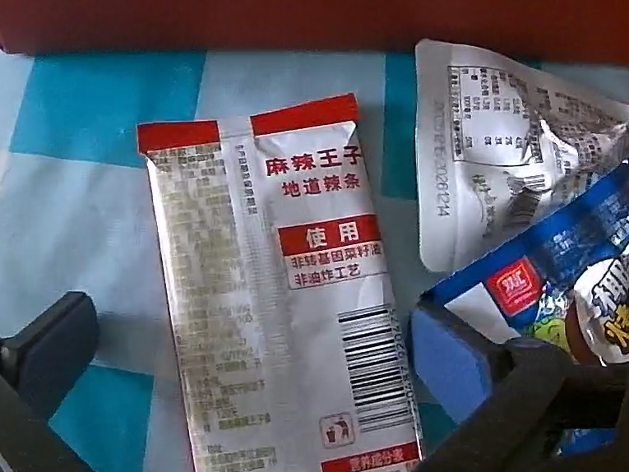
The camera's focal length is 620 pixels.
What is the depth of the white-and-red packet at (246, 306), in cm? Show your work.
True span ≈ 5.6 cm
Edges: (169, 319), (390, 282)
Span in pixels = √((390 − 169)² + (319 − 282)²) = 224 px
Distance from the camera = focal length × true span ÷ span in pixels = 620 × 5.6 ÷ 224 = 15.5 cm
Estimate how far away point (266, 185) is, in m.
0.16
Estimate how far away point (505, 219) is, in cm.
15.3
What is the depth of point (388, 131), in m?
0.17
